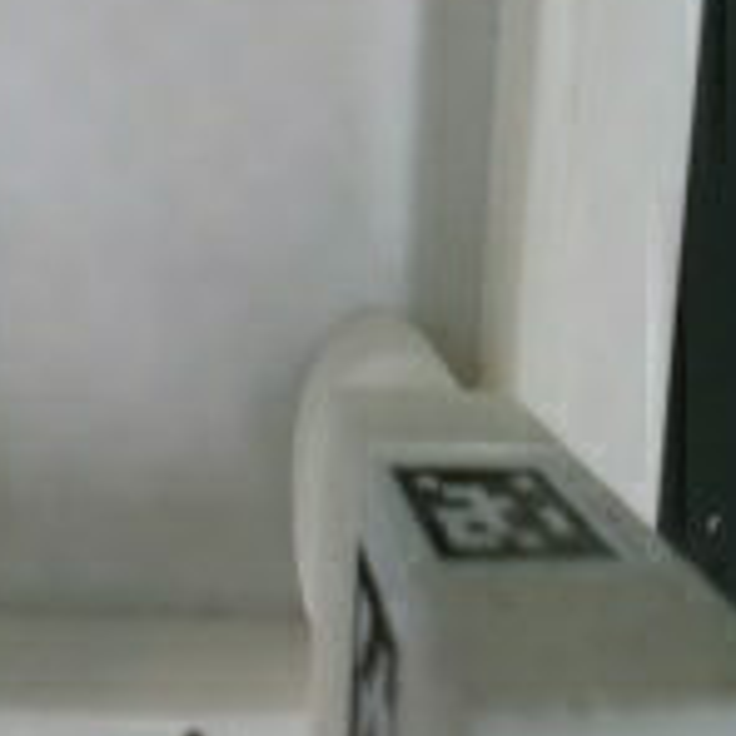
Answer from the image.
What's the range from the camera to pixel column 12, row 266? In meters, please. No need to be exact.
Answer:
It's 0.15 m away.
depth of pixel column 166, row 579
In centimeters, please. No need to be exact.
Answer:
Looks like 16 cm.
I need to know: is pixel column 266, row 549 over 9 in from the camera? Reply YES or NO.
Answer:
NO
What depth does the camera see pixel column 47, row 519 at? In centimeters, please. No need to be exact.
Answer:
15 cm, roughly.
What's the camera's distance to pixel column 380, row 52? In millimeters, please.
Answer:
149 mm from the camera.
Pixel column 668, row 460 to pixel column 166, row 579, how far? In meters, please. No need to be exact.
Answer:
Roughly 0.10 m.
